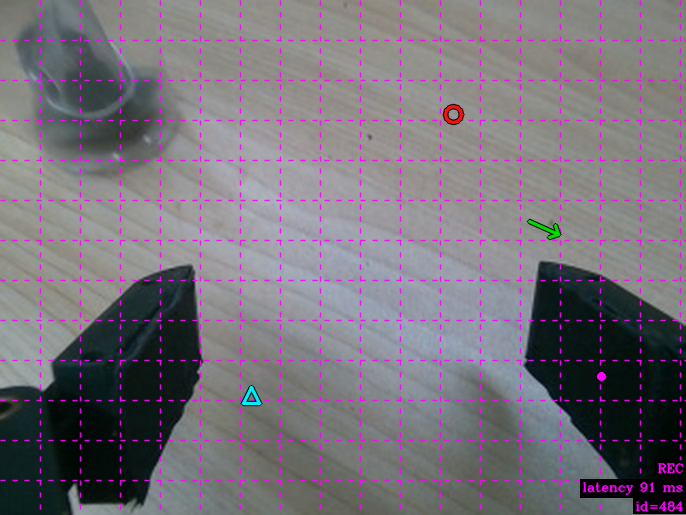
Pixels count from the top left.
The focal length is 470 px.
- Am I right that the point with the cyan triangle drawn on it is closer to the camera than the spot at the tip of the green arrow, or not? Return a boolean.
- true
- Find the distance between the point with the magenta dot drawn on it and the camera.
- 7.5 cm
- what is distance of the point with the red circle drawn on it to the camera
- 16.5 cm
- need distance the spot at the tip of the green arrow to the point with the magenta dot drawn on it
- 7.2 cm
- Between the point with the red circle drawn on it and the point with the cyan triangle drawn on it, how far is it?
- 11.5 cm
